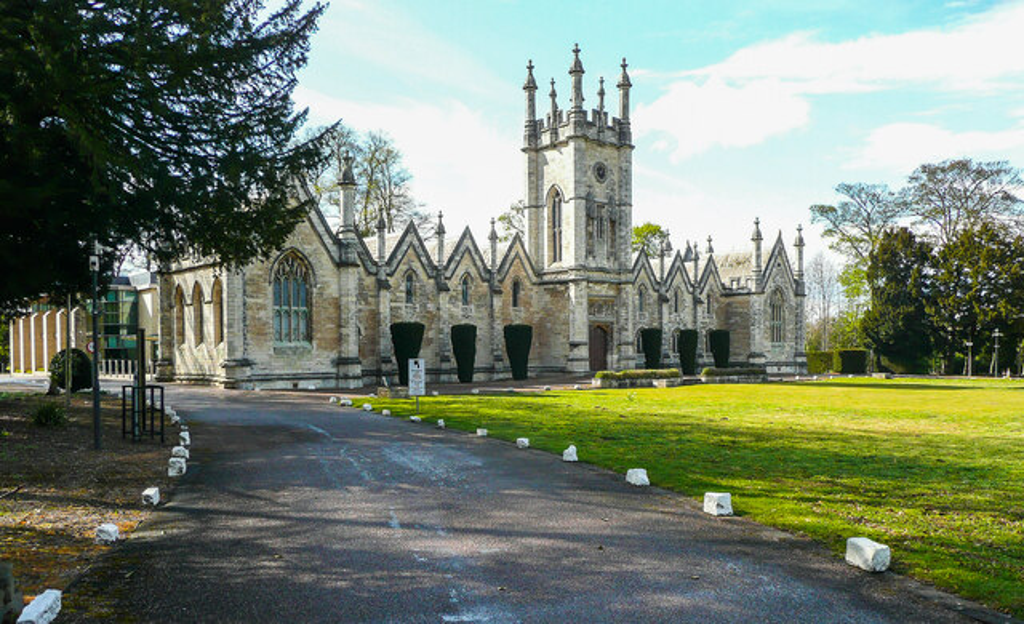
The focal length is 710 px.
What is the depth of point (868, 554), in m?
6.125
